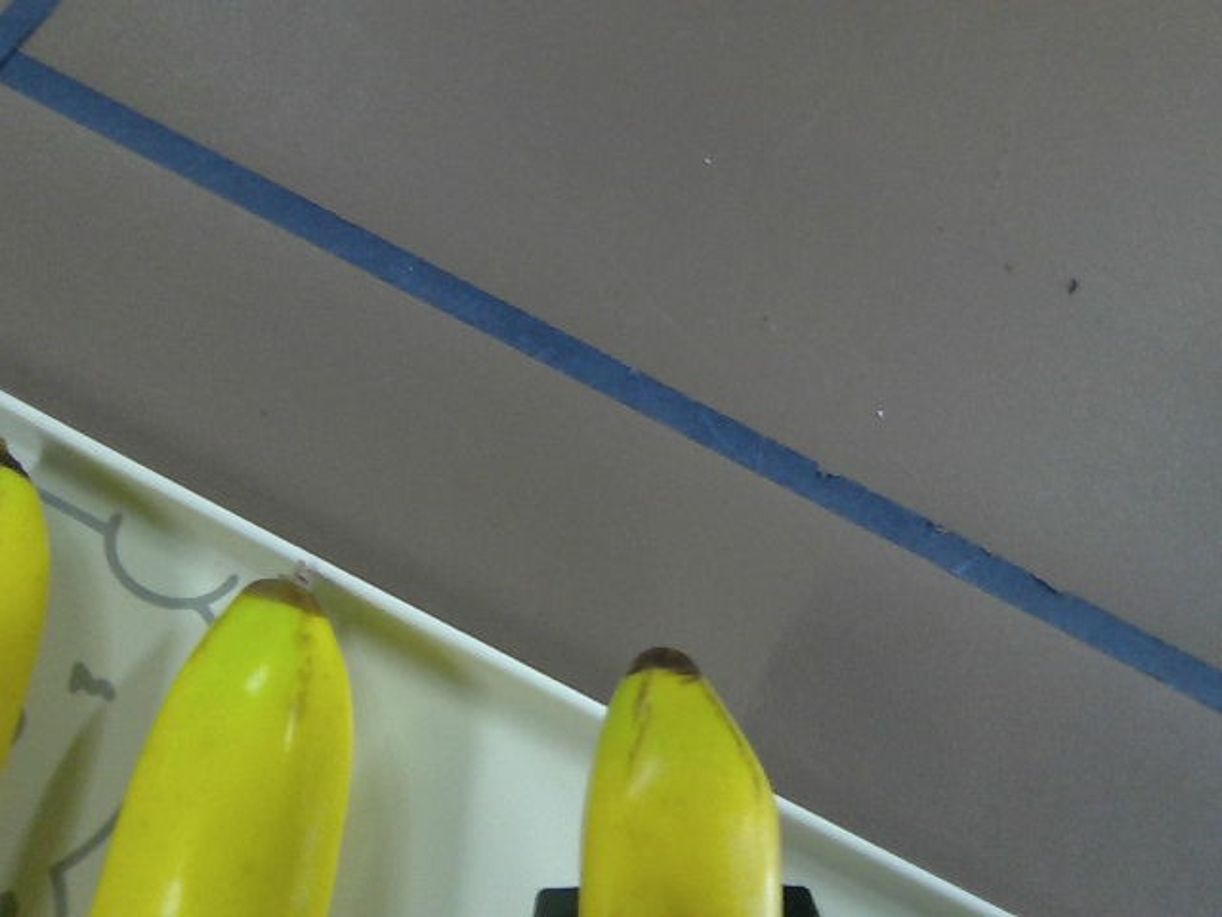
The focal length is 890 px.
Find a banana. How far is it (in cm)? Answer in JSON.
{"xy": [680, 830], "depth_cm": 13.8}
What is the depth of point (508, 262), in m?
0.226
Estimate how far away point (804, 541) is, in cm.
21.8
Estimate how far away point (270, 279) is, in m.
0.217
